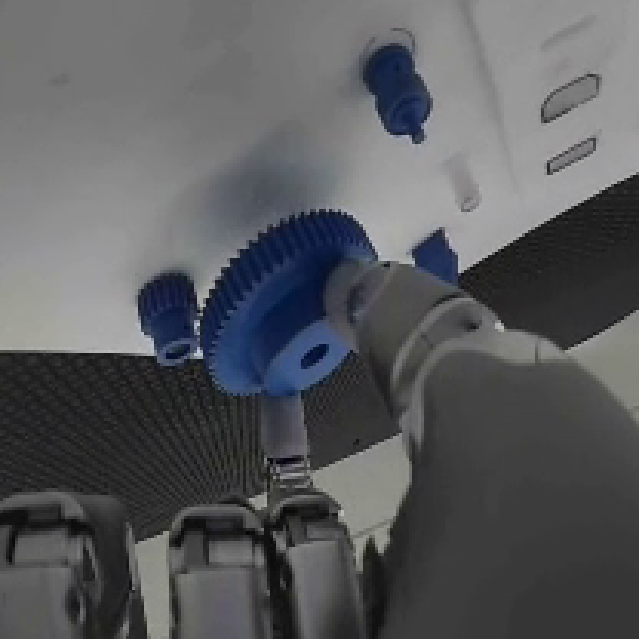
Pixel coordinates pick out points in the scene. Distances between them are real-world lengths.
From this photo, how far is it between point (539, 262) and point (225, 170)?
0.279 metres

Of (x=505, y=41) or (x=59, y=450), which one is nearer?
(x=505, y=41)

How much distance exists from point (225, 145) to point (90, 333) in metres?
0.085

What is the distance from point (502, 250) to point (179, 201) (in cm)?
21.5

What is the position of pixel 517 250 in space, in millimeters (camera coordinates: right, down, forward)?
(138, -45, 279)

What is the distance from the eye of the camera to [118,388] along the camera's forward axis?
0.715 ft

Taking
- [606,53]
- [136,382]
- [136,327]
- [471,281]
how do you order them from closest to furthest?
[606,53]
[136,327]
[136,382]
[471,281]

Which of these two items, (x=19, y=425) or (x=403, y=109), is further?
(x=19, y=425)

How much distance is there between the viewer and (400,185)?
16.5cm

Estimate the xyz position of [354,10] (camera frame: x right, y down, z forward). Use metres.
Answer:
(0.006, -0.061, 0.095)

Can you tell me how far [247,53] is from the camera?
96 mm

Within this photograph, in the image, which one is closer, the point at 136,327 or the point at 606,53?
the point at 606,53

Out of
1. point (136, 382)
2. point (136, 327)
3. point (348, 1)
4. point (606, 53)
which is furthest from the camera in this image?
point (136, 382)

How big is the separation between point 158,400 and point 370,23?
21.4 cm

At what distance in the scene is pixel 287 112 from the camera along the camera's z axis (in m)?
0.116

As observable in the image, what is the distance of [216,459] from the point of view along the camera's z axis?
430 mm

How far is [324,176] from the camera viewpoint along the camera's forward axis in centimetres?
14.5

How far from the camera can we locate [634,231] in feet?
1.062

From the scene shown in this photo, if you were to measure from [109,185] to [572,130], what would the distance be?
0.169 metres

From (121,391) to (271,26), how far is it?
0.183 m

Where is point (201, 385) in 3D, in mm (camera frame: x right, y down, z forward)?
(-75, 31, 262)

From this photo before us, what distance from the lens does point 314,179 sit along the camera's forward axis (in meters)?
0.145

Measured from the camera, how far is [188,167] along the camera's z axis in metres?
0.118
